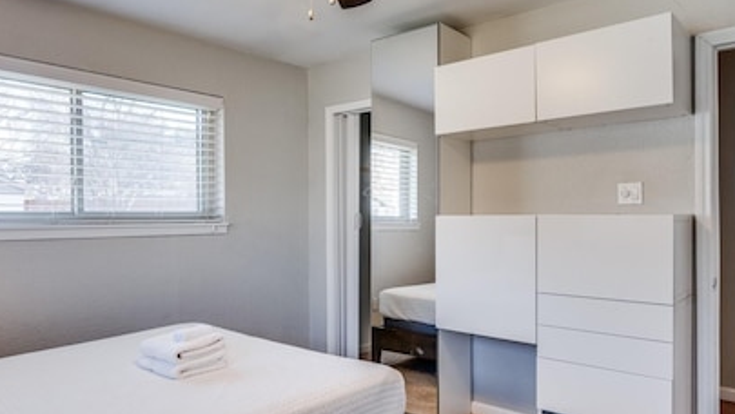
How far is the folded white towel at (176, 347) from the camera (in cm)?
211.5
